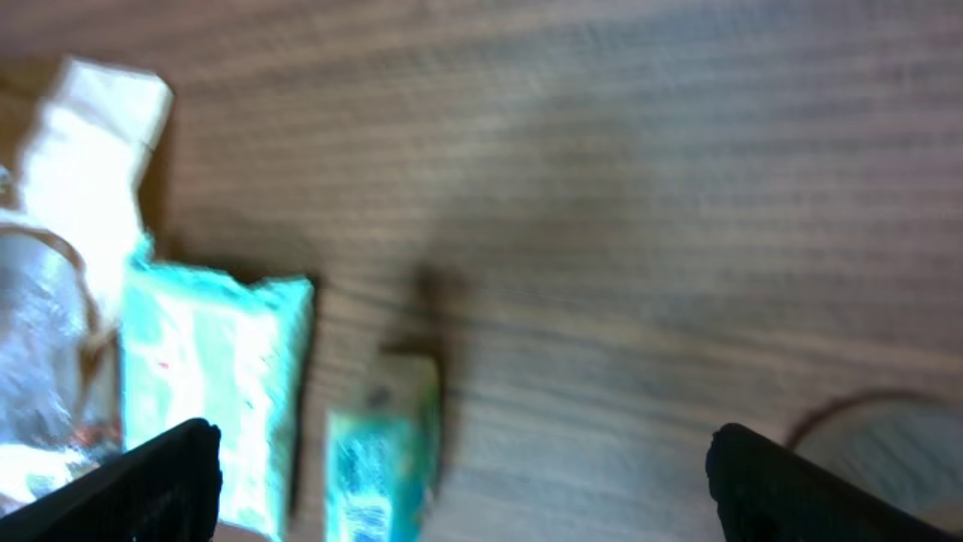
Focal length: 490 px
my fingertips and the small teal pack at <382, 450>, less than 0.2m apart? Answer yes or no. Yes.
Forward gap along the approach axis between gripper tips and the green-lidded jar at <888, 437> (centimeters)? 3.5cm.
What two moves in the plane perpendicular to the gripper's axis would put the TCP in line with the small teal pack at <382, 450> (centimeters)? Left: 2.8cm, then down: 3.9cm.
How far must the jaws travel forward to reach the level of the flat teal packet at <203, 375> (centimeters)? 8.1cm.
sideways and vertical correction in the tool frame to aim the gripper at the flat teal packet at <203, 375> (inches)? Left: 4.2in, then down: 1.8in.
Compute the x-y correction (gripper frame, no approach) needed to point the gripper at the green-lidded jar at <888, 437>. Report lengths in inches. Right: 4.6in, then down: 1.2in.
